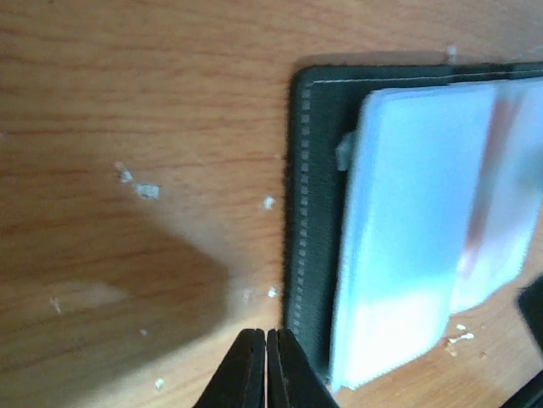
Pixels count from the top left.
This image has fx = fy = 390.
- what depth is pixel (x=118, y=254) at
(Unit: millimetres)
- 77 millimetres
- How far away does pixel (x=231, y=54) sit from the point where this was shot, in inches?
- 3.1 inches
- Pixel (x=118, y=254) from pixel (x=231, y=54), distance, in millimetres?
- 47 millimetres
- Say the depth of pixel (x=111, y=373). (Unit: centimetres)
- 8.5 centimetres
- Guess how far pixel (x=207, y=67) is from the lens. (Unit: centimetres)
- 7.7 centimetres
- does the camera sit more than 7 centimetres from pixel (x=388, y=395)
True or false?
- true
